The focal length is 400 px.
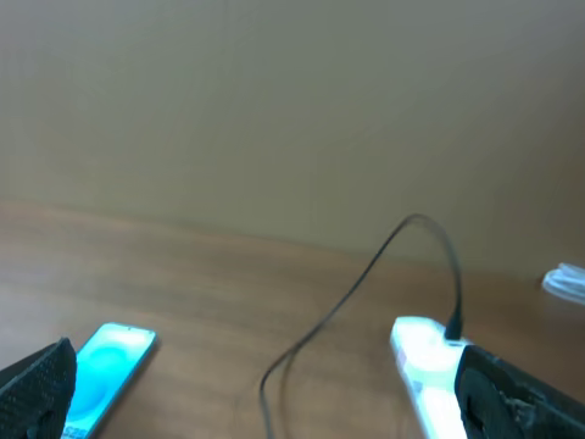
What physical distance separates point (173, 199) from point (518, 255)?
0.58 metres

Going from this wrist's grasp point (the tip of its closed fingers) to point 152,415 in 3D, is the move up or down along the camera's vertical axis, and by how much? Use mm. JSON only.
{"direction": "down", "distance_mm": 143}

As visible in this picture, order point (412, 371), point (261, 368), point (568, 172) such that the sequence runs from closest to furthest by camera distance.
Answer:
point (412, 371)
point (261, 368)
point (568, 172)

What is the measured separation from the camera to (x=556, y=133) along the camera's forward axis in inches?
22.20

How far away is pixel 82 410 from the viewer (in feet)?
1.10

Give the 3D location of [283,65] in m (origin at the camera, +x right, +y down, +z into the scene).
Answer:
(-0.014, -0.225, 0.577)

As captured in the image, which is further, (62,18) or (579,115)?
(62,18)

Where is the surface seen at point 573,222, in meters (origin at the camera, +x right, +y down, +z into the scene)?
(0.415, 0.005, 0.610)

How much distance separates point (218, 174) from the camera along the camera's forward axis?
0.66 meters

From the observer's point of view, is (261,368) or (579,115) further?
(579,115)

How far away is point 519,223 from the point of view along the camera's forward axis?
62.2 centimetres

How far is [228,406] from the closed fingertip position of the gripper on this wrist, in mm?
311

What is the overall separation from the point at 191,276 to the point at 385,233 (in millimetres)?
318

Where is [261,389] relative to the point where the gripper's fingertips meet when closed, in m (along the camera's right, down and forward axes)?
(-0.025, 0.133, 0.294)

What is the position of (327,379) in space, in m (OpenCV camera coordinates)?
(0.035, 0.165, 0.411)

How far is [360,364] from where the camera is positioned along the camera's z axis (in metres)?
0.44

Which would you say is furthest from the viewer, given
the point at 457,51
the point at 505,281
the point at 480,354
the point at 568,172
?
the point at 505,281

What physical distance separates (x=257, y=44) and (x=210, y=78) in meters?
0.09

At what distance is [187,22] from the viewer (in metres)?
0.57

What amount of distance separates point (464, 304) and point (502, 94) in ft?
0.96

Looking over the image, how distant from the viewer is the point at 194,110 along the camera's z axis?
0.62m

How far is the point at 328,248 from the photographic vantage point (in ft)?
2.23

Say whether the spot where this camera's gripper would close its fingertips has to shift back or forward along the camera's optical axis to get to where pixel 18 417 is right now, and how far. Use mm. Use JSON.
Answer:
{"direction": "back", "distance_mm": 23}

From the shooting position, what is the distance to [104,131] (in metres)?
0.66

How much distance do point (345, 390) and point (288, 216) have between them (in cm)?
33.1

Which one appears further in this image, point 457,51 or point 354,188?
point 354,188

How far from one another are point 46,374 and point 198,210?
62.7 cm
